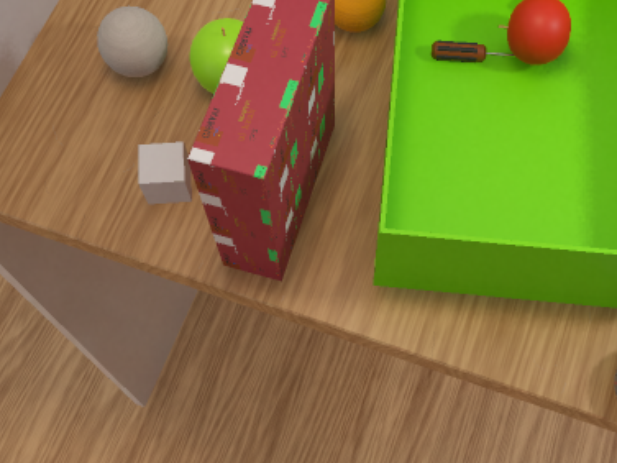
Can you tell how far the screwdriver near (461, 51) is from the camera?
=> roughly 85.2 centimetres
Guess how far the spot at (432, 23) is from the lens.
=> roughly 89.0 centimetres
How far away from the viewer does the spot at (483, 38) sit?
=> roughly 88.0 centimetres
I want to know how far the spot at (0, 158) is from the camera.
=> roughly 83.6 centimetres
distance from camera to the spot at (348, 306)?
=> roughly 75.7 centimetres
